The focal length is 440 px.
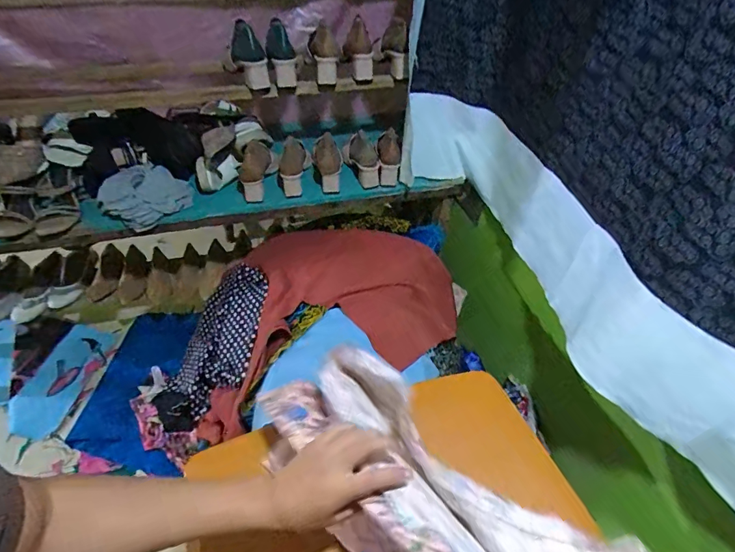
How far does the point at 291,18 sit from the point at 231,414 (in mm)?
1035

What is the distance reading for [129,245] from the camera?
1422mm

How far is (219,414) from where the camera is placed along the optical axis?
1.124 metres

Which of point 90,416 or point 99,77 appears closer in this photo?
point 99,77

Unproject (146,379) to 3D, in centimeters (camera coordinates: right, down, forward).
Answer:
(-70.6, 33.2, 139.4)

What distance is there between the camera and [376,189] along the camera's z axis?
3.817ft

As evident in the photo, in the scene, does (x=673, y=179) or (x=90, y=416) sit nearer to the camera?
(x=673, y=179)

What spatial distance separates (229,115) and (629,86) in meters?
0.948

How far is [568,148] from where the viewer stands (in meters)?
0.833

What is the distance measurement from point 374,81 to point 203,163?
1.560 feet

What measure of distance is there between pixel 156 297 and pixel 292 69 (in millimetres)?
928

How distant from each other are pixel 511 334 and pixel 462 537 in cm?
100.2

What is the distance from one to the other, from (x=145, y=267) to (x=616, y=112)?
1400mm

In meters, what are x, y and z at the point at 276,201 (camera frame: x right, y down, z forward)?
(-0.234, -0.192, 1.126)

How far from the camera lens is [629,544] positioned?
0.360 metres

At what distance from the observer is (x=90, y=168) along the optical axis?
1.107 m

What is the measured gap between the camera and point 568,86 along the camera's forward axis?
2.680 feet

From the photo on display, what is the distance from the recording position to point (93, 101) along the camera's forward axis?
3.486 ft

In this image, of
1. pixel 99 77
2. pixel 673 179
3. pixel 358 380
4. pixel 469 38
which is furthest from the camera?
pixel 99 77

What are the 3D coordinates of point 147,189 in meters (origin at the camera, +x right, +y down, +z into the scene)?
(-0.537, -0.212, 1.067)

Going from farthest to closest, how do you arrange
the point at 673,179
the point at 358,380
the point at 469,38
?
the point at 469,38, the point at 673,179, the point at 358,380

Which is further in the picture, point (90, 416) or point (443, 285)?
point (90, 416)

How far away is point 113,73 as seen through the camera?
1.128m
